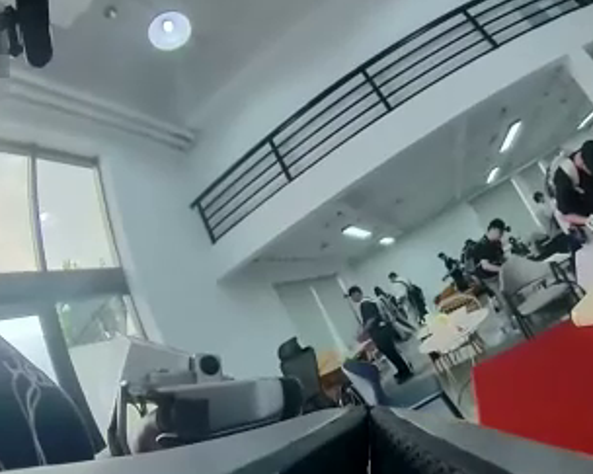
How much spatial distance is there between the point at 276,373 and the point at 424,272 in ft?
10.483

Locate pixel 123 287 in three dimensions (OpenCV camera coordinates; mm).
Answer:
(-2026, 543, 3330)

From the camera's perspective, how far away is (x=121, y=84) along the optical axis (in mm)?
3965

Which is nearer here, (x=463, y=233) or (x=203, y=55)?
(x=203, y=55)

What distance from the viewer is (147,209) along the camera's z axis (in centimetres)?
390.0

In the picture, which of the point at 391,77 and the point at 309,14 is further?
the point at 309,14

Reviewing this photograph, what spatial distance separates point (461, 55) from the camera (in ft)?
9.337

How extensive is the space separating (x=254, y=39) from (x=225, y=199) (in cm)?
238.0

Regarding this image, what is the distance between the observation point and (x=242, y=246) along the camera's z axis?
4.012 metres

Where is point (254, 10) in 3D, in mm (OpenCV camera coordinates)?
(-732, -3165, 3761)

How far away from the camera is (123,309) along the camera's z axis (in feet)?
10.892

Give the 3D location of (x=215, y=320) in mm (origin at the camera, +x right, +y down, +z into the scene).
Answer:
(-1068, 1056, 3775)

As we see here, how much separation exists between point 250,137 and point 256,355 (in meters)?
3.001

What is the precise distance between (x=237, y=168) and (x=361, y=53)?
225.7 centimetres

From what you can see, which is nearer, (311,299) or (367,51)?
(367,51)

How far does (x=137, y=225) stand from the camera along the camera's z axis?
3.663 m

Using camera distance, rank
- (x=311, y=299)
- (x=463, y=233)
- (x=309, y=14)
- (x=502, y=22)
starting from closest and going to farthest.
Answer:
(x=502, y=22)
(x=309, y=14)
(x=463, y=233)
(x=311, y=299)

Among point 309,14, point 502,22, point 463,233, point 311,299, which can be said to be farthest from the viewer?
point 311,299

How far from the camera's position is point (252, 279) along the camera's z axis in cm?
477.4

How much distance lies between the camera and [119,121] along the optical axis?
3.885 meters

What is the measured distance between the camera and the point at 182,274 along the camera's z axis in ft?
12.501

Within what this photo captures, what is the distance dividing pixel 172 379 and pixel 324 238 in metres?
4.709

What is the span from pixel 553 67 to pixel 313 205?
3292mm
